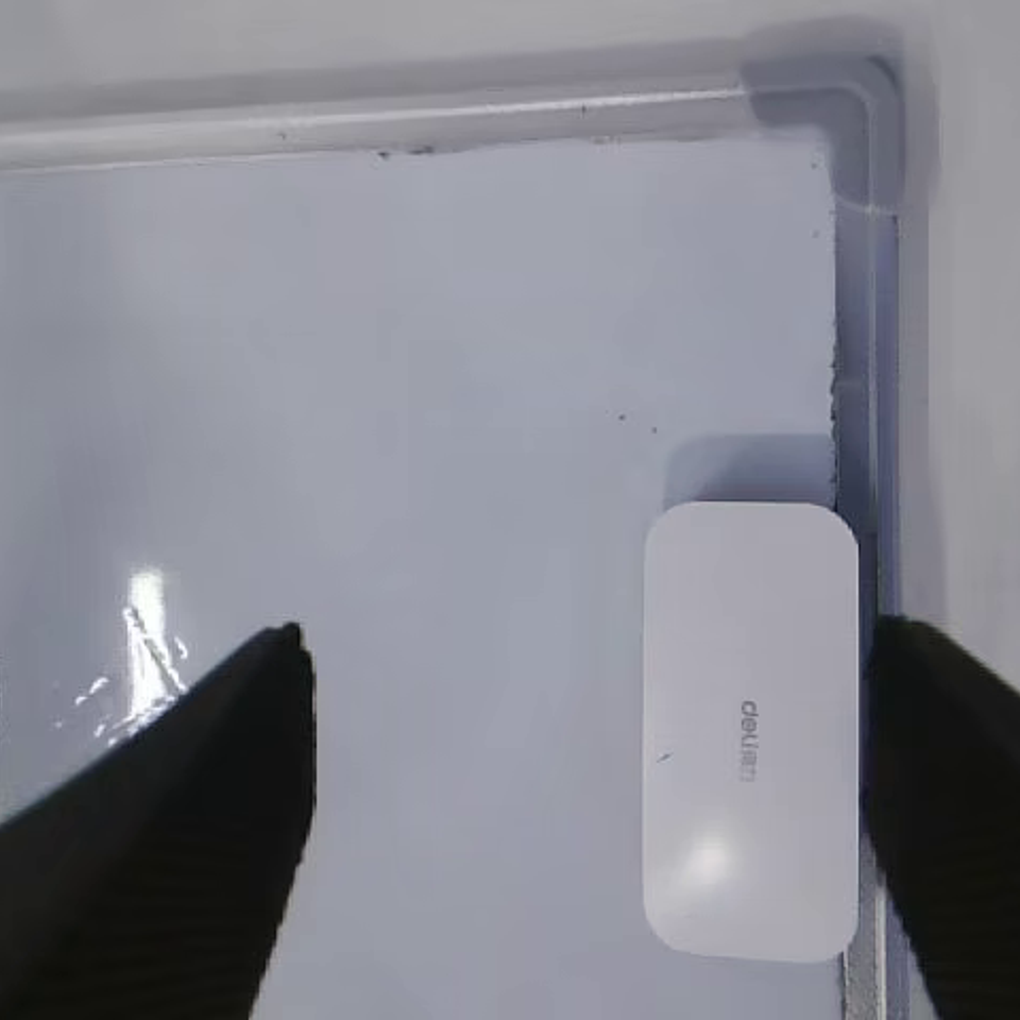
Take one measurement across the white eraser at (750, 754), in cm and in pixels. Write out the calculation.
Physical size ≈ 13.6 cm
Opposite edges: (748, 956), (753, 504)
Apparent size = √((753 - 748)² + (956 - 504)²) = 452 px
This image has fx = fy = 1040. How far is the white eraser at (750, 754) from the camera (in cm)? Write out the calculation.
Depth = focal length × physical size / apparent size = 1040 × 13.6 / 452 = 31.3 cm
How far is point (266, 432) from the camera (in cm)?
35.6
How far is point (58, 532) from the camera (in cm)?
37.0
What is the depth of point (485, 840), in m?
0.347
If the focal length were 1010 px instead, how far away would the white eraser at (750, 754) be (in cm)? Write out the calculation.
Depth = focal length × physical size / apparent size = 1010 × 13.6 / 452 = 30.4 cm
